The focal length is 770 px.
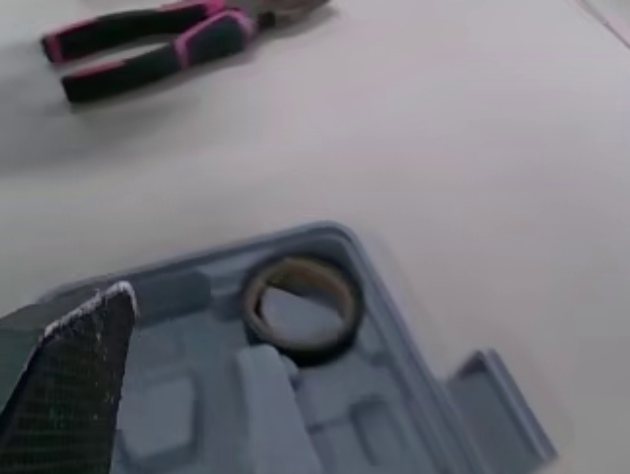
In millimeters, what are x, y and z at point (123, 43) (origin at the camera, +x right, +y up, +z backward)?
(-102, 104, -413)

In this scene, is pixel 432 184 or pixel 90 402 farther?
pixel 432 184

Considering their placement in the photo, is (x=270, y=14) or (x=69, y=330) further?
(x=270, y=14)

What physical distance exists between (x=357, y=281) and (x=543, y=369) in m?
0.072

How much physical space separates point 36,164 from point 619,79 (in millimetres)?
287

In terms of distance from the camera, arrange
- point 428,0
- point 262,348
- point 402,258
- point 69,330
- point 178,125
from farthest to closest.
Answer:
point 428,0
point 178,125
point 402,258
point 262,348
point 69,330

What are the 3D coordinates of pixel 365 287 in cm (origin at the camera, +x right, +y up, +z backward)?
(1.9, -1.8, -27.5)

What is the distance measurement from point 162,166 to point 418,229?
0.390ft

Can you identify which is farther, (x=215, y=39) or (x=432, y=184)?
(x=215, y=39)

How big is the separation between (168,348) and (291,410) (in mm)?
54

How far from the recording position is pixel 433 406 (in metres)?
0.238

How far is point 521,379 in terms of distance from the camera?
260mm

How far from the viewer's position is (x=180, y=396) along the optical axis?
9.97 inches

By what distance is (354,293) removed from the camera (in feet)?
0.904

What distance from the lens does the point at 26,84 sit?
1.289 feet

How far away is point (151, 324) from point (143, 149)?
0.108 meters

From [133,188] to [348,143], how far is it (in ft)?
0.322

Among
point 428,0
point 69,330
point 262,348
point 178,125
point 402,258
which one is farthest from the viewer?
point 428,0

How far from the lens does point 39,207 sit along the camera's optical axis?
329mm

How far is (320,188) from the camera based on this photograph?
33.2cm

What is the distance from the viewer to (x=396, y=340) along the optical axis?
0.258 metres

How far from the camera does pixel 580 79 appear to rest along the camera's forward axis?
38.4cm

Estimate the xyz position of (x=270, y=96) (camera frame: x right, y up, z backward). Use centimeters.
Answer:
(-2.1, 7.0, -37.9)
